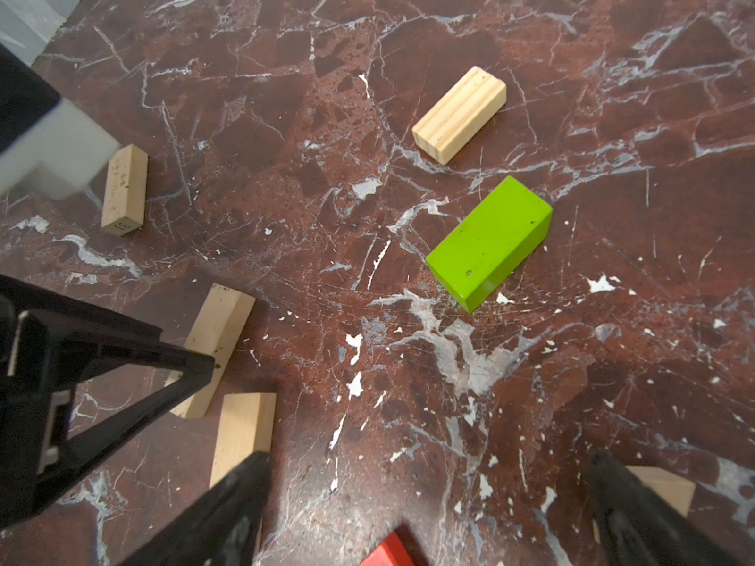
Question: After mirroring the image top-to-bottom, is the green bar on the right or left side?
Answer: right

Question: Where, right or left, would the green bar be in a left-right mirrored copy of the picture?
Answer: left

